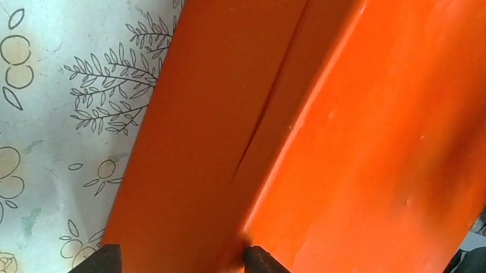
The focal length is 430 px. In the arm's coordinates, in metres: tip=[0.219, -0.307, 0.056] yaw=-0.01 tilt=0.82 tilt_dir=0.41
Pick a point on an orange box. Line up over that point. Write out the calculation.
Orange box: at (359, 81)
Where the gripper would land: (182, 249)
Offset right in the image ≈ 0.062 m
Offset up in the image ≈ 0.051 m
Image right, in the arm's axes = (cos(yaw), sin(yaw)) = (cos(-0.01), sin(-0.01)) = (1.000, -0.010)
Image up, in the arm's axes = (-sin(yaw), cos(yaw)) = (0.010, 1.000)
Move = offset right × image right + offset up × image up = 0.062 × (1.000, -0.010) + 0.051 × (0.010, 1.000) = (0.063, 0.050) m
Target = tip + move = (0.219, -0.307) + (0.063, 0.050) = (0.282, -0.257) m
Length of the move = √(0.063² + 0.050²) = 0.080 m
Lined up already (within 0.02 m)? 0.080 ≥ 0.02, so no
